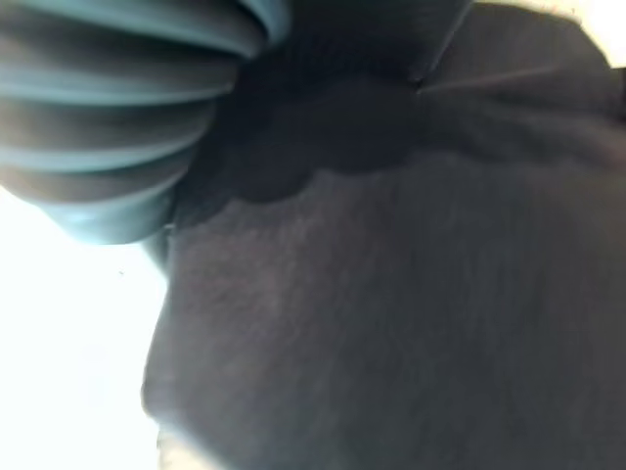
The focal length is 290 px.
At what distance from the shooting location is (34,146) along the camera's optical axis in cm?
3.7

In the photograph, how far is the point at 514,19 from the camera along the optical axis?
9.3 centimetres

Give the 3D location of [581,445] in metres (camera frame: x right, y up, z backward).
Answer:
(0.044, -0.032, -0.046)

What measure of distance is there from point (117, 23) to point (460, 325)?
0.067 metres

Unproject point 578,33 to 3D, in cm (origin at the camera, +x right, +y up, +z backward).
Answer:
(9.0, 7.0, -9.4)

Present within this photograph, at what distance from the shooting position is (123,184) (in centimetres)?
4.8

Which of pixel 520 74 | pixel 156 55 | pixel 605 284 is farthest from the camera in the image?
pixel 520 74

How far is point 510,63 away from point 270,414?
11.4 cm

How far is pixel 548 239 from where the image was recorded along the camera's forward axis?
0.064 metres

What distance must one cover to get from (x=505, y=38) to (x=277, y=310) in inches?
4.26

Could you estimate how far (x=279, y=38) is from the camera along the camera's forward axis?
0.193 feet

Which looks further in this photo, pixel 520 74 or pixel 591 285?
pixel 520 74

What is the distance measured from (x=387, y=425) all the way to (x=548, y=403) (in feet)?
0.094

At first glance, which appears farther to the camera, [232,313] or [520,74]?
[520,74]

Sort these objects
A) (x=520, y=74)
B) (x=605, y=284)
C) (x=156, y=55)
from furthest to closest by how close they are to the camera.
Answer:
(x=520, y=74)
(x=605, y=284)
(x=156, y=55)

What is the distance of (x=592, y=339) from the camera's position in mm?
54

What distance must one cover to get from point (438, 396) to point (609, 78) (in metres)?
0.117

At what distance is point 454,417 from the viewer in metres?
0.048

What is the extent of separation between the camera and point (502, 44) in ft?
0.295

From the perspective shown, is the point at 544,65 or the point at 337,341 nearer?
the point at 337,341

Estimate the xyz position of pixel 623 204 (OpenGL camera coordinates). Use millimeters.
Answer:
(83, 11, -76)

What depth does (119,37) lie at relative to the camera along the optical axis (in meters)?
0.034
